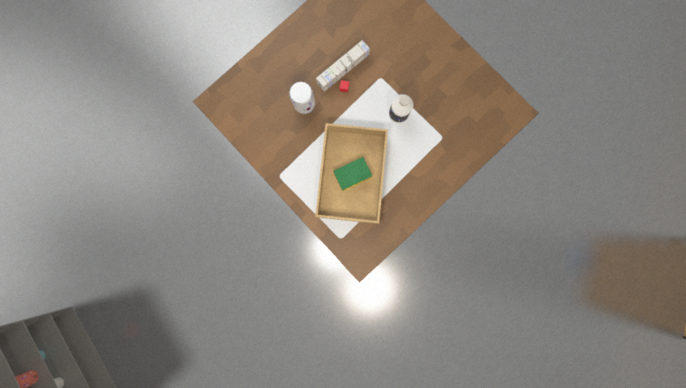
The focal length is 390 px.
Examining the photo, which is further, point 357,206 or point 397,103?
point 357,206

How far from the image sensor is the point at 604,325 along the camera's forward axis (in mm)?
2146

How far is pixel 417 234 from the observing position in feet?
7.234

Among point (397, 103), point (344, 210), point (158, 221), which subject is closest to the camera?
point (397, 103)

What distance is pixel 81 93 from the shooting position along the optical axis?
2307mm

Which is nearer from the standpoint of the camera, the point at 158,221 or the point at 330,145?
the point at 330,145

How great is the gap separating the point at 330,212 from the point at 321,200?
0.171ft

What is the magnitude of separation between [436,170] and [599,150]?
4.880 ft

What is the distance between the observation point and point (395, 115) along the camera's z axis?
125.4cm

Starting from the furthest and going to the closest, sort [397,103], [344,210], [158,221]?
[158,221] → [344,210] → [397,103]

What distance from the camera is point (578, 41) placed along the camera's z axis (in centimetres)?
229.8

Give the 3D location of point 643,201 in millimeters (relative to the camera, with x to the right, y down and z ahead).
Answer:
(1689, 43, 2206)

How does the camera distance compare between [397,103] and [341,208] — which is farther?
[341,208]

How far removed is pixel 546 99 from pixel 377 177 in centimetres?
151.6

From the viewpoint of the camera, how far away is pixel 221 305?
2.182 metres

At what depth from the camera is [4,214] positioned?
2.245 metres

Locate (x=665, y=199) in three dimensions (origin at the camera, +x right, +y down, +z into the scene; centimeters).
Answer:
(181.2, 3.0, 220.6)

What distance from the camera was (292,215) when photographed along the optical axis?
222.4 cm

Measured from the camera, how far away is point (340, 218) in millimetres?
1223

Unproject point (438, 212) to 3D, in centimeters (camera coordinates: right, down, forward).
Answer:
(54.1, 10.7, 221.4)

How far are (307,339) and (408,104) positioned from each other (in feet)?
4.897

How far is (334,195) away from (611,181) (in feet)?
5.898

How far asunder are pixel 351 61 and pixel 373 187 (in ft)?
1.390
